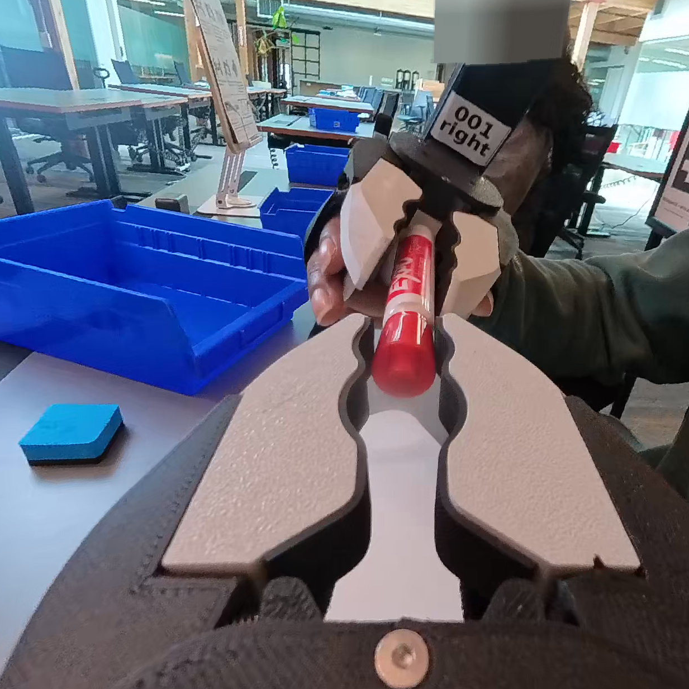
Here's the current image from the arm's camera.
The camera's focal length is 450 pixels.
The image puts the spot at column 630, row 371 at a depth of 42.0 cm.
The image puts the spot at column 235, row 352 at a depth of 45.9 cm.
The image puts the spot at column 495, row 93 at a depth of 23.1 cm.
